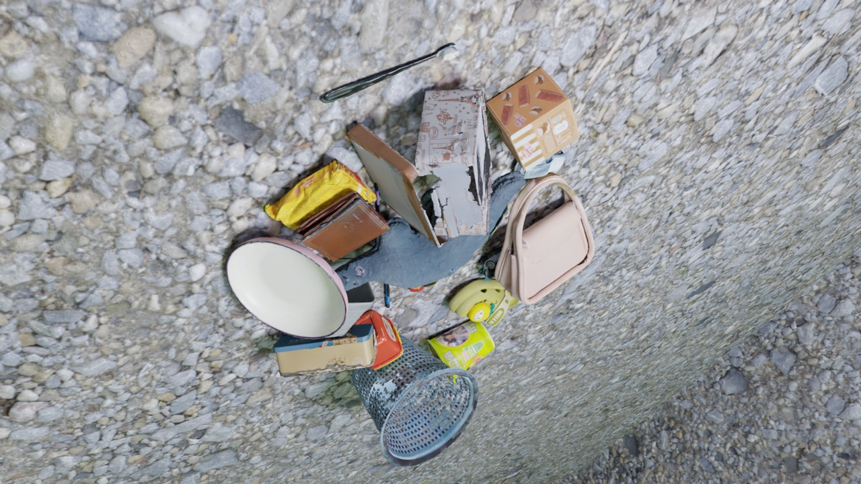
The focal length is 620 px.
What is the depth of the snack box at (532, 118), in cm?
87.9
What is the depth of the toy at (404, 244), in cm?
97.5
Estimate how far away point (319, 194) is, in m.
0.84
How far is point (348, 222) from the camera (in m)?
0.86
